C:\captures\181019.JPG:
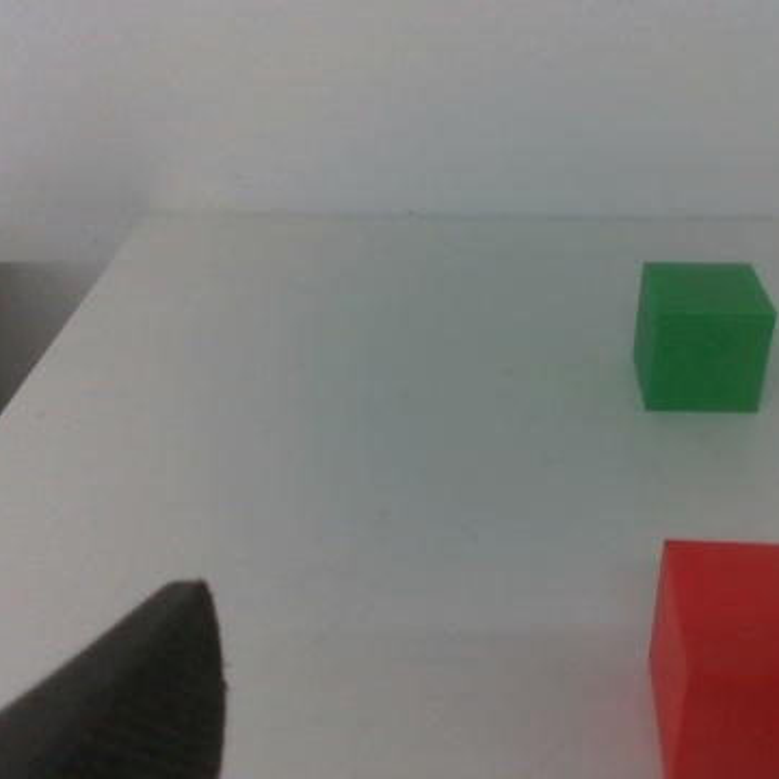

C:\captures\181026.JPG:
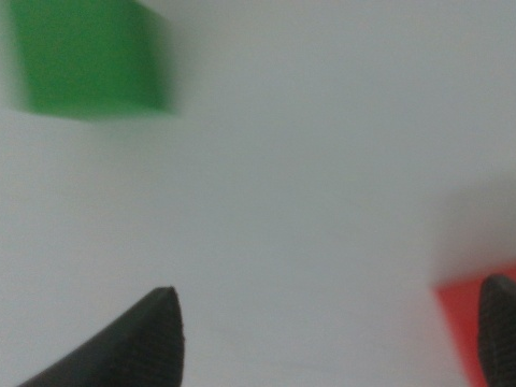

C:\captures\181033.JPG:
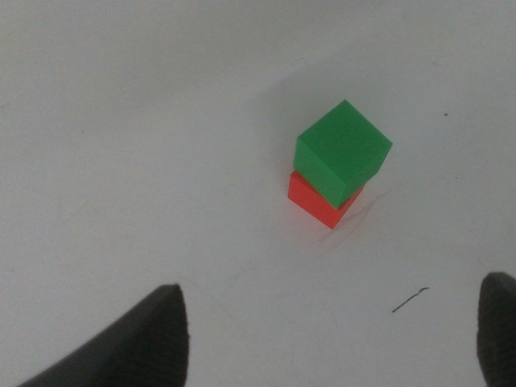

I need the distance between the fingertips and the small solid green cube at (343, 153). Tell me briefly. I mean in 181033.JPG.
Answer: I'd put it at 0.230 m.
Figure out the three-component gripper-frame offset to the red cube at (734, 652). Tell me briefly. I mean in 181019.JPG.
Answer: Go 0.057 m right, 0.078 m down and 0.107 m forward.
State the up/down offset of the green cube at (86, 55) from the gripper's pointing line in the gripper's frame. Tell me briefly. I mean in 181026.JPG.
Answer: Move 0.053 m up.
